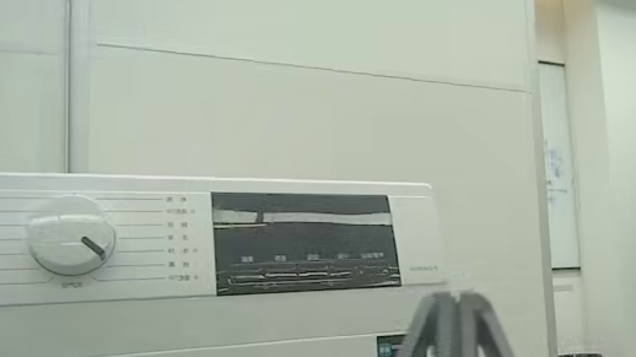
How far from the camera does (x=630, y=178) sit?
3.228 m

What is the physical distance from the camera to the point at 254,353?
454 mm

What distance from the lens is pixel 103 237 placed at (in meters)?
0.450

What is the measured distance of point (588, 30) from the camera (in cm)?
340.9

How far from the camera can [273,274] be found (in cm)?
47.4

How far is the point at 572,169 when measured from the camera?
137.60 inches

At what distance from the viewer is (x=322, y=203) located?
1.651ft

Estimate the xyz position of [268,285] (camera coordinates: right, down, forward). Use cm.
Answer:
(-3.6, 8.1, 47.1)

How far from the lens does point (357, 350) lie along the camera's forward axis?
1.554 ft

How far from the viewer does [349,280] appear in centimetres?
48.8
